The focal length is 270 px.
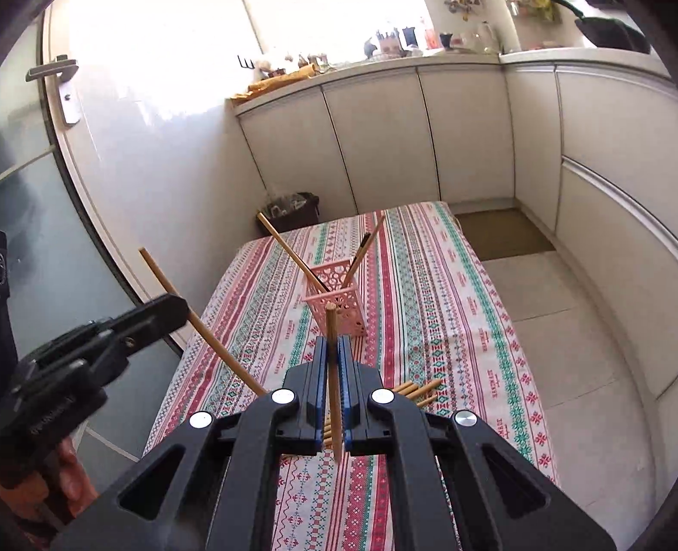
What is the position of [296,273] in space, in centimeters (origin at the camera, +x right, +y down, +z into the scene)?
(-9.4, -0.3, 58.1)

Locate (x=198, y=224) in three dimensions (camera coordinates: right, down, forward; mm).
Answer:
(-435, -160, 729)

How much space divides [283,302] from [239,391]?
0.202 m

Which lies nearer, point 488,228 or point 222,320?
point 222,320

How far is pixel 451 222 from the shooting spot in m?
0.578

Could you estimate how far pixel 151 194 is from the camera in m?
0.542

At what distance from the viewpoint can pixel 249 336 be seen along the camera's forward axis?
0.466 metres

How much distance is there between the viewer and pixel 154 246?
549 millimetres

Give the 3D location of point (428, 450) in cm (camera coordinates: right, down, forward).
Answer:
(2.3, 4.4, 5.3)

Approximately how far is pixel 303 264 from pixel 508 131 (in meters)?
1.131

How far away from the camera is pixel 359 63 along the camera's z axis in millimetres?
1189

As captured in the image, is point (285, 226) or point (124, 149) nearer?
point (124, 149)

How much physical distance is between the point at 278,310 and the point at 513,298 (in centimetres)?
72.2

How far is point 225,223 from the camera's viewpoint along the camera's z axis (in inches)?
34.08

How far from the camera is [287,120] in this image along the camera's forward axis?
3.221ft

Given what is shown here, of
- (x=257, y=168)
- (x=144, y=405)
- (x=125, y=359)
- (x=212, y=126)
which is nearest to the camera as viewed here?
(x=125, y=359)

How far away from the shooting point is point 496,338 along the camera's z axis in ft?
1.046

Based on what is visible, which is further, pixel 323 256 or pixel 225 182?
pixel 225 182

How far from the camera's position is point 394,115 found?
3.055 feet

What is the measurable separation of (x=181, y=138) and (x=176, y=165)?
0.108 meters

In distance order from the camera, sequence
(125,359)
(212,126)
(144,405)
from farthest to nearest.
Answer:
(212,126) → (144,405) → (125,359)

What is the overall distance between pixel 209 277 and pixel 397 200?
0.873m

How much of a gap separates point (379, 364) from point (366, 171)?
956 mm
